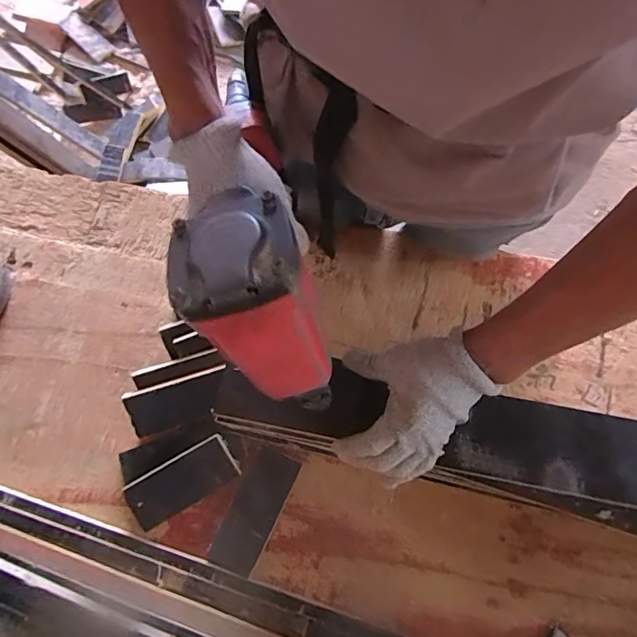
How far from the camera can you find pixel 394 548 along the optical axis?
591mm

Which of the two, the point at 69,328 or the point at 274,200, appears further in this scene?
the point at 69,328

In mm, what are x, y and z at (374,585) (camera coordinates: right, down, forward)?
(67, 322, 578)

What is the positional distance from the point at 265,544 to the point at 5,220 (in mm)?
642

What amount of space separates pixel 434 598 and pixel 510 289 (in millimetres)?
417

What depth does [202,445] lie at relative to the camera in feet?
2.013

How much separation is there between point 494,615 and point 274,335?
490 mm

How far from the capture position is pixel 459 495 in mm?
604

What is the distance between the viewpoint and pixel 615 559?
57.3cm

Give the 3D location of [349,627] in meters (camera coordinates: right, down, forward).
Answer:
(0.037, 0.360, 0.557)

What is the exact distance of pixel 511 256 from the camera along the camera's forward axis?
71.0 cm

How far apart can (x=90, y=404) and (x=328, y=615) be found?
0.413m

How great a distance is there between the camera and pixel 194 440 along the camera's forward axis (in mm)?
616

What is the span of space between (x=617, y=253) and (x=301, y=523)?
47.1cm

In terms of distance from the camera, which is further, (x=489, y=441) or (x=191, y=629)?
(x=191, y=629)

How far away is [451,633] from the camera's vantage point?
0.555m

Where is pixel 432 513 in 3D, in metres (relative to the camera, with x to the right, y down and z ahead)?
(0.143, 0.245, 0.599)

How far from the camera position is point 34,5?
1.857 meters

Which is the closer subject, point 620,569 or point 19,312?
point 620,569

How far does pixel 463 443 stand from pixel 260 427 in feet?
0.677

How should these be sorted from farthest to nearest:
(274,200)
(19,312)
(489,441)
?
1. (19,312)
2. (489,441)
3. (274,200)

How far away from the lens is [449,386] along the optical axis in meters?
0.415

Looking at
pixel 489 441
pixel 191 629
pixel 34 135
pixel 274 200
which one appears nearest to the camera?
pixel 274 200
